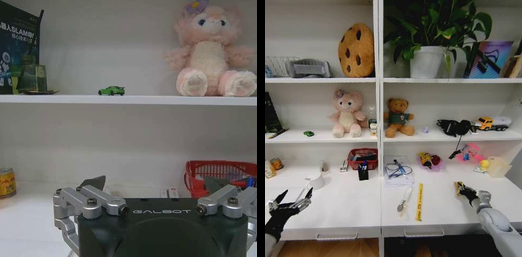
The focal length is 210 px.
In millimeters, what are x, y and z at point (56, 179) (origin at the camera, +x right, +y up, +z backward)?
(-279, -199, -846)

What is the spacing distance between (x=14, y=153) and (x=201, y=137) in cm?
72.3

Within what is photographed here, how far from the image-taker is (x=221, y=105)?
69.6cm

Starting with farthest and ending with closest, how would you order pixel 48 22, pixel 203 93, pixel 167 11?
pixel 48 22
pixel 167 11
pixel 203 93

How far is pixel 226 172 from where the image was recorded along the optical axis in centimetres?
71.9

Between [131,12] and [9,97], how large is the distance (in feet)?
1.486

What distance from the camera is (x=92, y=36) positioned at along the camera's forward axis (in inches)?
28.64

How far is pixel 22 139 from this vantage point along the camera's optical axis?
2.760 ft

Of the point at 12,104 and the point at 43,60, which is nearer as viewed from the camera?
the point at 43,60

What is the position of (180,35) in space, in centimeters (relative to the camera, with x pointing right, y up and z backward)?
(15.1, 27.0, -60.5)

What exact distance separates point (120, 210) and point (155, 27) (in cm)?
68.6

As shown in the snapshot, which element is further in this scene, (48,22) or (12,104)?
(12,104)

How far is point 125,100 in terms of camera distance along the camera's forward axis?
50.4cm

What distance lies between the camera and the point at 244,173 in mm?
701

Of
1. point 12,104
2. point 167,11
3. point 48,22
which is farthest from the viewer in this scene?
point 12,104

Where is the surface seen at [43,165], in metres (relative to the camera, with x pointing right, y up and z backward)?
(-0.332, -0.146, -0.846)

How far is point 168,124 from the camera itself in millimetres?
736

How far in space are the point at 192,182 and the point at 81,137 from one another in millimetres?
432

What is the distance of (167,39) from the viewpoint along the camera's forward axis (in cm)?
68.7

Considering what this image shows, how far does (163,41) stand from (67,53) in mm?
333

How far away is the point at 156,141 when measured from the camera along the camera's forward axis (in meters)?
0.754

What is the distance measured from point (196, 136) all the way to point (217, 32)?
0.335 meters
